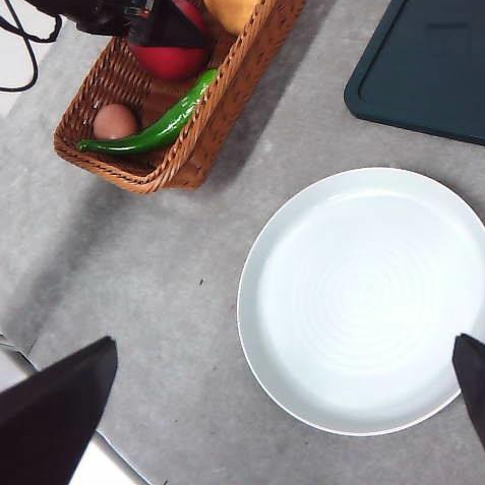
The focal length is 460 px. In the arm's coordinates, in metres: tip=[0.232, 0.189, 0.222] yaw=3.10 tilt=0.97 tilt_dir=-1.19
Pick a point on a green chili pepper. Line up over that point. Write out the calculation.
Green chili pepper: pixel (154, 130)
Going straight down, the gripper lands at: (450, 423)
Offset right in the image ~ -0.226 m
Offset up in the image ~ 0.269 m
Image right, in the arm's axes = (cos(yaw), sin(yaw)) = (cos(3.10), sin(3.10)) = (-0.999, 0.042)
Image up, in the arm's axes = (-sin(yaw), cos(yaw)) = (-0.042, -0.999)
Move = offset right * image right + offset up * image up = -0.226 * (-0.999, 0.042) + 0.269 * (-0.042, -0.999) = (0.214, -0.278) m
New position = tip + move = (0.232, 0.189) + (0.214, -0.278) = (0.446, -0.089) m
Length of the move = sqrt(0.214**2 + (-0.278)**2) = 0.351 m
Lined up before moving (within 0.02 m)? 0.351 >= 0.02, so no
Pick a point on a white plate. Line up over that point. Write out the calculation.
White plate: pixel (368, 297)
Going straight down, the gripper lands at: (450, 423)
Offset right in the image ~ -0.040 m
Offset up in the image ~ 0.082 m
Image right, in the arm's axes = (cos(yaw), sin(yaw)) = (cos(3.10), sin(3.10)) = (-0.999, 0.042)
Image up, in the arm's axes = (-sin(yaw), cos(yaw)) = (-0.042, -0.999)
Move = offset right * image right + offset up * image up = -0.040 * (-0.999, 0.042) + 0.082 * (-0.042, -0.999) = (0.037, -0.084) m
New position = tip + move = (0.232, 0.189) + (0.037, -0.084) = (0.269, 0.105) m
Length of the move = sqrt(0.037**2 + (-0.084)**2) = 0.092 m
Lined up before moving (within 0.02 m)? 0.092 >= 0.02, so no
